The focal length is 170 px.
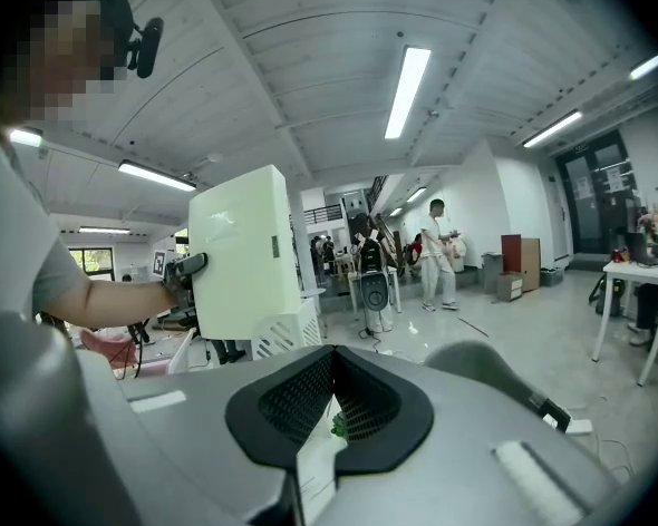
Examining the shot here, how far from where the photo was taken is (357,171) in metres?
3.08

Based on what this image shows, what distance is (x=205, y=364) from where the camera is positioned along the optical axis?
188.7cm

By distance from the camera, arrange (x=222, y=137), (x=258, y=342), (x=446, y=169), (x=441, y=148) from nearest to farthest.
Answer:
1. (x=258, y=342)
2. (x=222, y=137)
3. (x=441, y=148)
4. (x=446, y=169)

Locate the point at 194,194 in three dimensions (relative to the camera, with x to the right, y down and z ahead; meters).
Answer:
(-2.714, -1.383, 2.788)

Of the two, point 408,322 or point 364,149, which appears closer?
point 408,322

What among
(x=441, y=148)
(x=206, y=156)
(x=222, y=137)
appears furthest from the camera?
(x=441, y=148)

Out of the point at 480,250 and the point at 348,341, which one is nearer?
the point at 348,341

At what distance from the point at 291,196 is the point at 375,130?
1.95 meters

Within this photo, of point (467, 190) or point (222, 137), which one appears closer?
point (222, 137)

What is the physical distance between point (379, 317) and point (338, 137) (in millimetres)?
2661

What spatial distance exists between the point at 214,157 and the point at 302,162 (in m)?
1.29

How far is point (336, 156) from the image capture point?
2.73m

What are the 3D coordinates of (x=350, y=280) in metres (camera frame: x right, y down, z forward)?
(0.362, 0.288, 2.779)

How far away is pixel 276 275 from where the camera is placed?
10.62 inches

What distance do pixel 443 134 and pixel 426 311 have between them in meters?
2.98

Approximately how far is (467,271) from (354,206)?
3646mm

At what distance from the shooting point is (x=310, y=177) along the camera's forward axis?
3.01m

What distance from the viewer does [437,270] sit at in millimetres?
2273

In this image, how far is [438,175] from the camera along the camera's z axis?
11.931 ft

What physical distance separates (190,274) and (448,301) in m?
2.99

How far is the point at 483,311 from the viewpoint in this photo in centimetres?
179.8

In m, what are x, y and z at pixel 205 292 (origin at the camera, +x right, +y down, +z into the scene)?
(-0.254, 0.060, 0.304)

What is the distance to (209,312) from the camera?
0.30 metres
